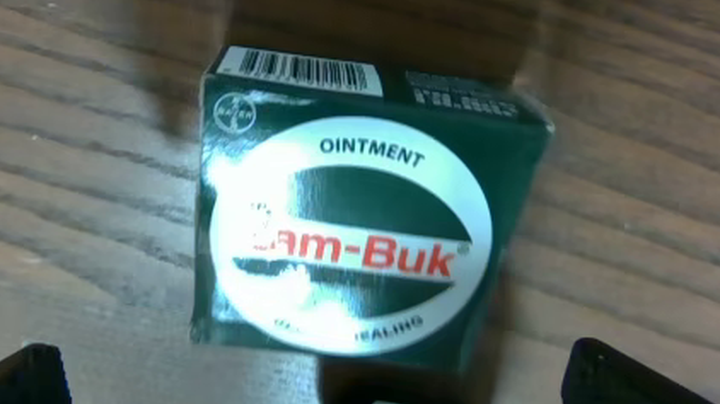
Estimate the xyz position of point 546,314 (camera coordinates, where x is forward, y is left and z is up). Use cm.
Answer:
(15.6, -4.9, -3.0)

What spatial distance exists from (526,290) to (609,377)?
0.065 m

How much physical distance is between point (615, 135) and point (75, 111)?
0.123 meters

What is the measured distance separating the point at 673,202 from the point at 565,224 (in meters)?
0.025

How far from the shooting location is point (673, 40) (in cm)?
11.9

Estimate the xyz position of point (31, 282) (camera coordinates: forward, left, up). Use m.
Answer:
(0.144, 0.090, -0.022)

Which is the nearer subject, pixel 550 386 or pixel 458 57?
pixel 458 57

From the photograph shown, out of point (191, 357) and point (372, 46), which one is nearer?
point (372, 46)

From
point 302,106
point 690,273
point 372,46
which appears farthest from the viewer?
point 690,273

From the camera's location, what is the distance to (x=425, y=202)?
10.5 centimetres

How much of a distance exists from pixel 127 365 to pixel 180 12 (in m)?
0.107

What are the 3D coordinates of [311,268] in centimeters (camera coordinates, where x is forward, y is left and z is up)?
(11.1, 1.0, -1.3)

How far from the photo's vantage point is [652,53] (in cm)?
12.1

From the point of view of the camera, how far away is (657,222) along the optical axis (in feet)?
0.466

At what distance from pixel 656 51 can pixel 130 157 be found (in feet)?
0.388

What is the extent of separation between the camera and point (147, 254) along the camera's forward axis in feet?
0.464

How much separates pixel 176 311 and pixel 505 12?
112mm

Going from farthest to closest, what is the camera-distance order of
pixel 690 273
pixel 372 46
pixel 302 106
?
1. pixel 690 273
2. pixel 372 46
3. pixel 302 106

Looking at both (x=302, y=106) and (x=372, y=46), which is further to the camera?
(x=372, y=46)

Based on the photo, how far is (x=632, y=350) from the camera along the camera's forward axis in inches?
6.43

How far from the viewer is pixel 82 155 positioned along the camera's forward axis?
0.415ft

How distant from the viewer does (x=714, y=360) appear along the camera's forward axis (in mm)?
166

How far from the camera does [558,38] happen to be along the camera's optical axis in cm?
11.8
